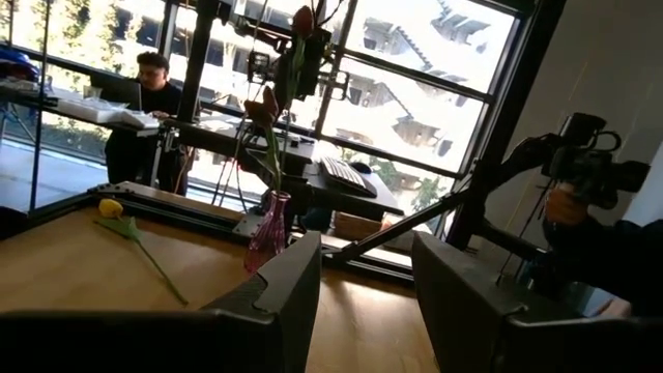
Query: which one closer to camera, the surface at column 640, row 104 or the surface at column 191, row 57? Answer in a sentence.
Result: In the comparison between the surface at column 640, row 104 and the surface at column 191, row 57, the closer to the camera is the surface at column 191, row 57.
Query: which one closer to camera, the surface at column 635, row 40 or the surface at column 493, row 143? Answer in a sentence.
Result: In the comparison between the surface at column 635, row 40 and the surface at column 493, row 143, the closer to the camera is the surface at column 493, row 143.
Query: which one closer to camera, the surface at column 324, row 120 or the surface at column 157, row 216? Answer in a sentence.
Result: In the comparison between the surface at column 324, row 120 and the surface at column 157, row 216, the closer to the camera is the surface at column 157, row 216.
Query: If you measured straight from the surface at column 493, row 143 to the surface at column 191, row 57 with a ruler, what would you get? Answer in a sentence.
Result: The estimated distance from the surface at column 191, row 57 to the surface at column 493, row 143 is 890 mm.
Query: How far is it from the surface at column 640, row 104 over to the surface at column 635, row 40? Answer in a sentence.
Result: Between the surface at column 640, row 104 and the surface at column 635, row 40, the distance is 539 mm.
